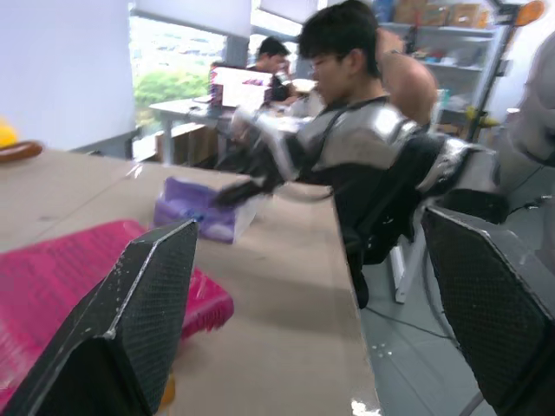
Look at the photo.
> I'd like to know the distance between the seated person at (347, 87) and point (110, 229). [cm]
69 cm
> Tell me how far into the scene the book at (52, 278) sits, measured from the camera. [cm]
27 cm
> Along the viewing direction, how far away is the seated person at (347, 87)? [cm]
85 cm
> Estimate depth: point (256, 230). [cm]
49 cm
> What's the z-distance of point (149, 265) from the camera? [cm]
7 cm
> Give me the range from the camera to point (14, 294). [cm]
25 cm
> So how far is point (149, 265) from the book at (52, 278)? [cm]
26 cm
